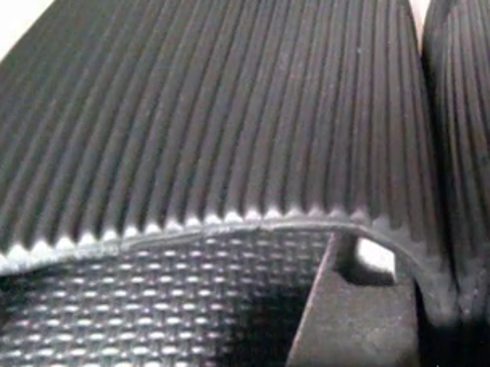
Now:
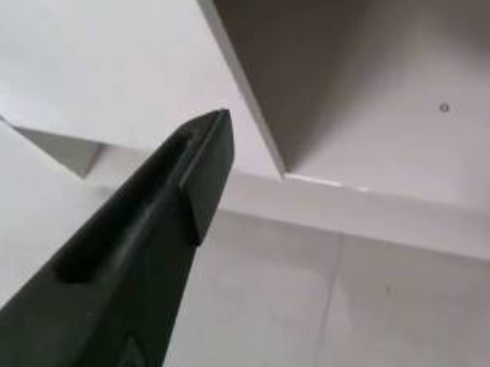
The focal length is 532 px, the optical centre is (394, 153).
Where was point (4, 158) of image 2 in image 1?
out of view
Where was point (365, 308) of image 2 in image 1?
out of view
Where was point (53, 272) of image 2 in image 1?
on the gripper
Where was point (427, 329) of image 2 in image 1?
out of view
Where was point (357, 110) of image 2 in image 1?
out of view
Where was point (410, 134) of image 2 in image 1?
out of view
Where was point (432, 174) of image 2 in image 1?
out of view
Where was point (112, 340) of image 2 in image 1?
on the gripper
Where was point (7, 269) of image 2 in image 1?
out of view
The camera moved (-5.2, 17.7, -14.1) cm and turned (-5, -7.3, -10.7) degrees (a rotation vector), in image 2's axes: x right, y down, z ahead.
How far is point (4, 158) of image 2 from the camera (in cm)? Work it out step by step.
Same point in image 1: out of view, so can't triangulate
Depth ≈ 60.2 cm
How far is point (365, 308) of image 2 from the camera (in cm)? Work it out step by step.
Same point in image 1: out of view, so can't triangulate
Depth ≈ 52.3 cm
